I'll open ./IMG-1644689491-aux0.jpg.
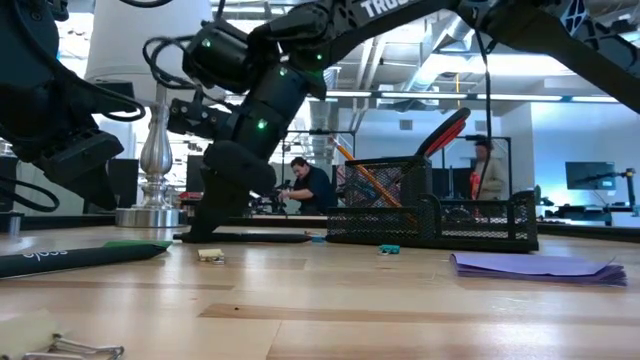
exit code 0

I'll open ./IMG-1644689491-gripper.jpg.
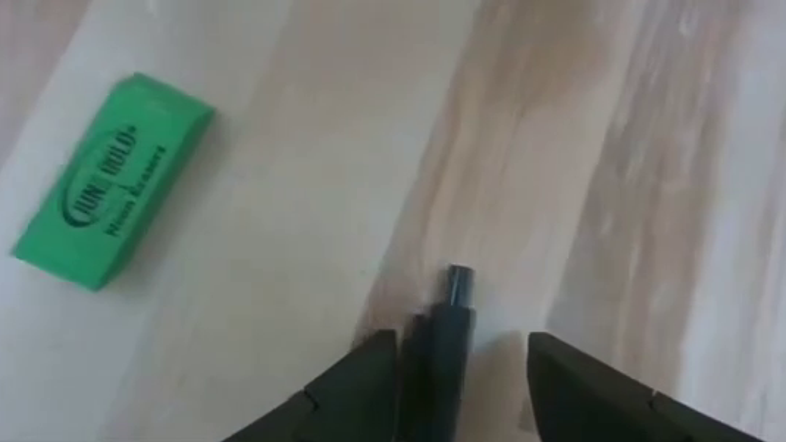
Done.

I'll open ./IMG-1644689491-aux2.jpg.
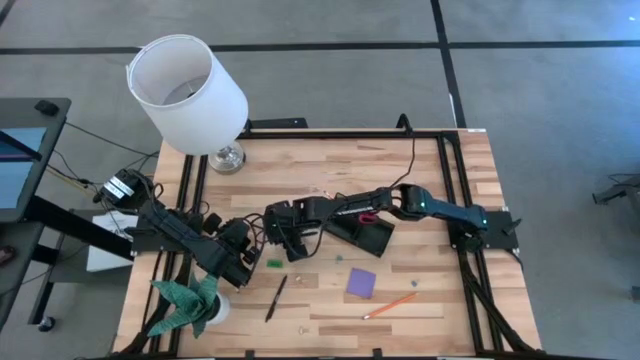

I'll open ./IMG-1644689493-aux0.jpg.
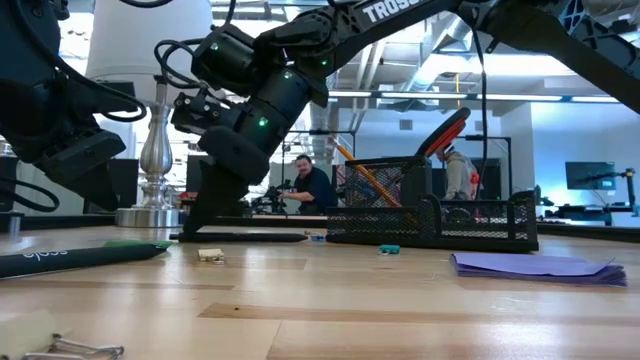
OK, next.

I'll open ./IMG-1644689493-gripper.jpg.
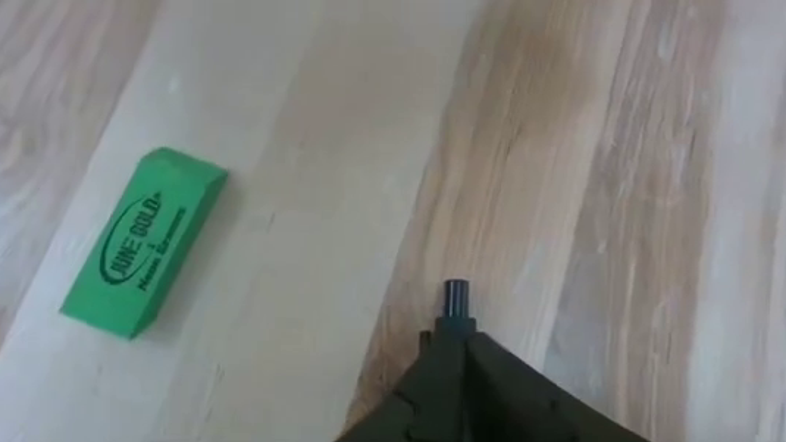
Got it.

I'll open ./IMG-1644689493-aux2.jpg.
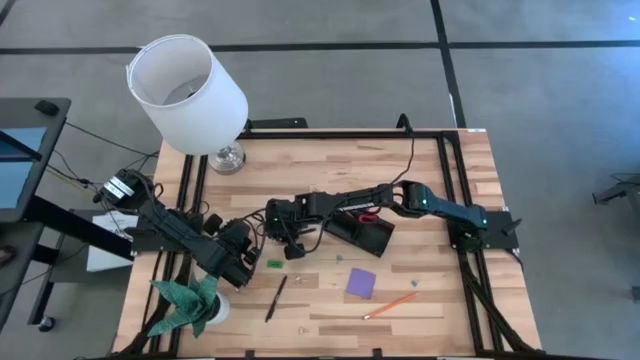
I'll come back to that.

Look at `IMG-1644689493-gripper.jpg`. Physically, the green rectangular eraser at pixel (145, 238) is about 48 millimetres in length.
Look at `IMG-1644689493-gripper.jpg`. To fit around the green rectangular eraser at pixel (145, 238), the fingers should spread 21 millimetres.
